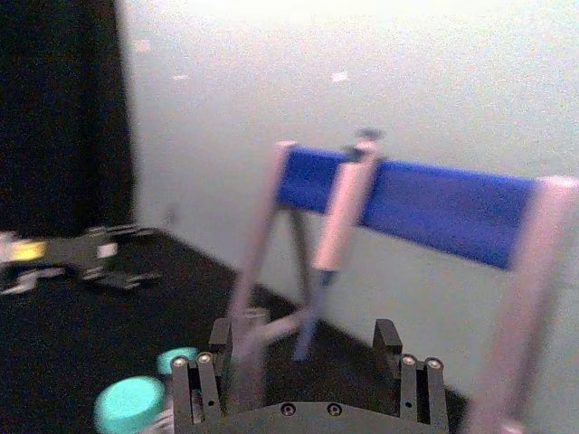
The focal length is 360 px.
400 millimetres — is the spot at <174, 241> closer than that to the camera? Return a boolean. false
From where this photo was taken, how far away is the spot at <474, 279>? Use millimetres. 393 millimetres
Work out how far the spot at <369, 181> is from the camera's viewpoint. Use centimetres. 33.0 centimetres
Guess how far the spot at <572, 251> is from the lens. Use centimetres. 32.9 centimetres
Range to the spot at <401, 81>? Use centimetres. 42.2 centimetres
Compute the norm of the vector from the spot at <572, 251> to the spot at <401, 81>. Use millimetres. 251 millimetres
